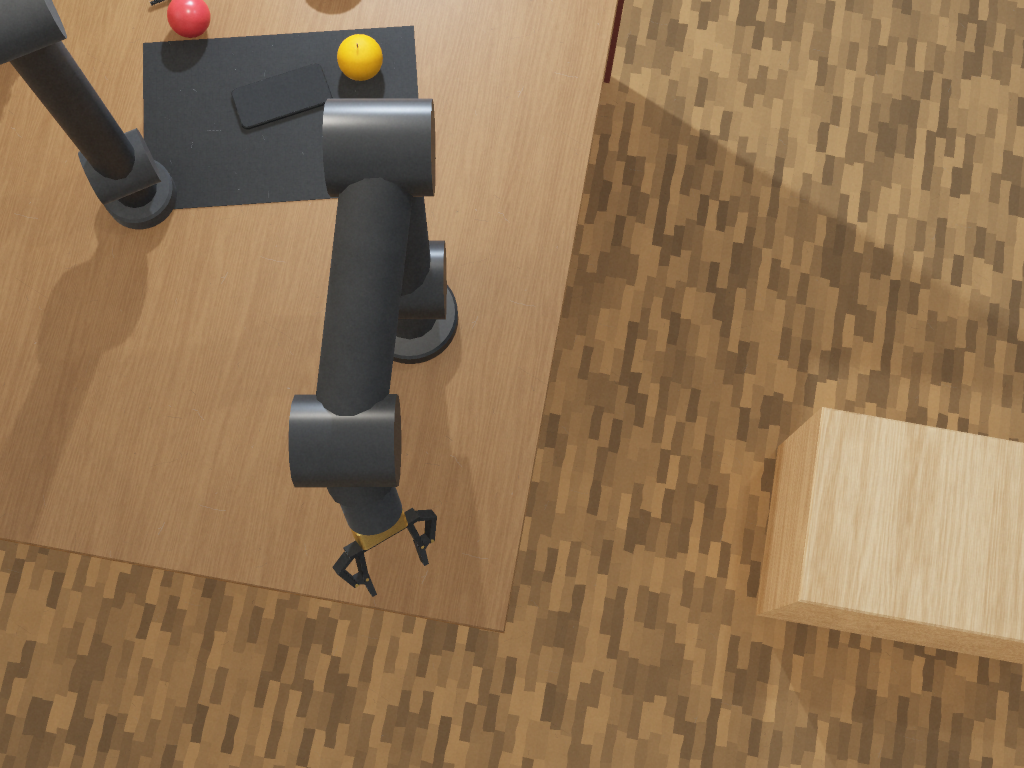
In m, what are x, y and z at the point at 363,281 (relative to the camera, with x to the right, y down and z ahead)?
(-0.164, -0.113, 1.381)

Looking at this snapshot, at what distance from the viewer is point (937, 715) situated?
2593 millimetres

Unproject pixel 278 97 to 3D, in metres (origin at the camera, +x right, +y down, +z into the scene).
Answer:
(-0.366, -0.449, 1.959)

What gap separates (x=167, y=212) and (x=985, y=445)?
1.521 metres

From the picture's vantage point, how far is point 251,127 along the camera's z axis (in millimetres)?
1950

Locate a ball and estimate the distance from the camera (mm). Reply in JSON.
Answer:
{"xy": [188, 17], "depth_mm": 1934}

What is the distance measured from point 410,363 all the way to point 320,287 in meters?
0.185

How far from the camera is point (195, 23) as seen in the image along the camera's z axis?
1942mm

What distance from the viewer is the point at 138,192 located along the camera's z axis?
72.51 inches

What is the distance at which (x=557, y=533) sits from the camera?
2.677m

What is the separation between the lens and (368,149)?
1.353m

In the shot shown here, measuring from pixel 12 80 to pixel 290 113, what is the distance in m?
0.446

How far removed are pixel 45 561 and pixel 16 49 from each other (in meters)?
1.537

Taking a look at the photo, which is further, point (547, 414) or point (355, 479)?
point (547, 414)

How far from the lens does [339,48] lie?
1.935m

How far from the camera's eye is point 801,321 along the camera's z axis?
9.182ft

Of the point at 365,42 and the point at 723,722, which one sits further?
the point at 723,722

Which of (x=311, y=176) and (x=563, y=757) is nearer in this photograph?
(x=311, y=176)
